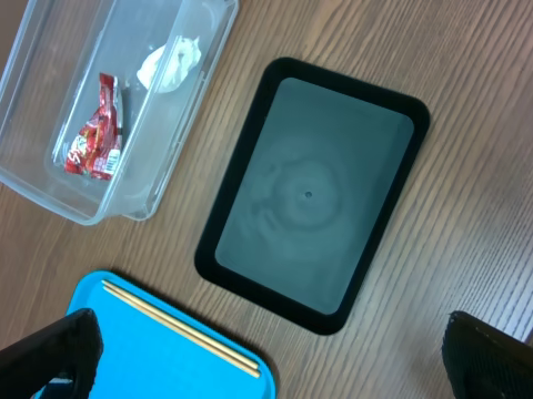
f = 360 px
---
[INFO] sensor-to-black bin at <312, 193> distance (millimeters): 428
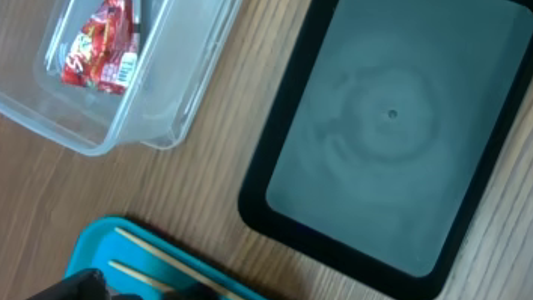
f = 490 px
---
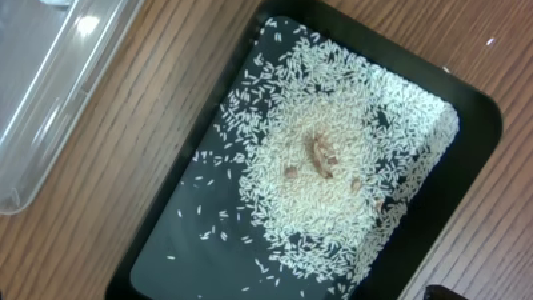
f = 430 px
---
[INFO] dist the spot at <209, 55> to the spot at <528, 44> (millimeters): 238
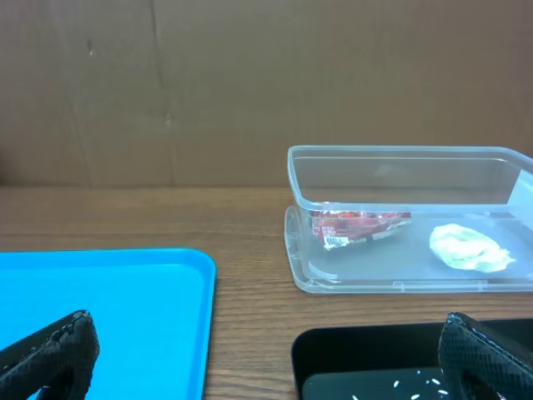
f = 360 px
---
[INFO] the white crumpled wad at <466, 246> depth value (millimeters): 372
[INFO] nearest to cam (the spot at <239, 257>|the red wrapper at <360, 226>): red wrapper at <360, 226>
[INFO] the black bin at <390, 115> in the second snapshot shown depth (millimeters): 417
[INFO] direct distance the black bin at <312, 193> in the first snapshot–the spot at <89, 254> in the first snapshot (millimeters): 325
